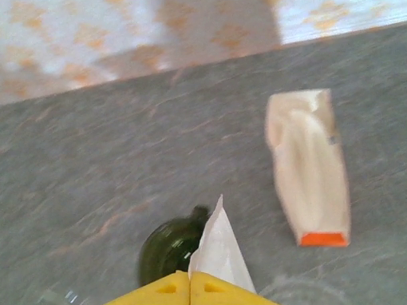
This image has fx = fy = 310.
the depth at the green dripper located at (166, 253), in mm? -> 348
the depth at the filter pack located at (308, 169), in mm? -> 303
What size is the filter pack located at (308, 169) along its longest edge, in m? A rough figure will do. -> 0.18
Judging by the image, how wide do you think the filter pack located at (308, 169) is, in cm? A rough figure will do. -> 7
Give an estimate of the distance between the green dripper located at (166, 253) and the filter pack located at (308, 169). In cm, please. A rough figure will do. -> 18
